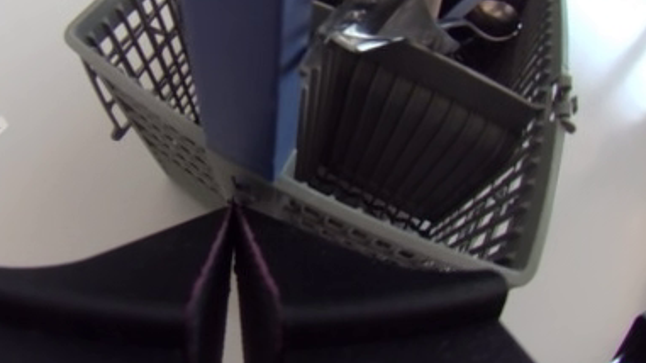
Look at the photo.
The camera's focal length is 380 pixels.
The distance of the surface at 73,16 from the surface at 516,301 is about 376 millimetres.
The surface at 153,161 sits 205 millimetres from the camera.
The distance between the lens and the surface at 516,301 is 196 millimetres.
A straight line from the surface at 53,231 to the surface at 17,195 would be 40 millimetres long.
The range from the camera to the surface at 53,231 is 182 millimetres.
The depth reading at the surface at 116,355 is 37 millimetres.
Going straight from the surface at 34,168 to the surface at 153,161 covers 84 millimetres.
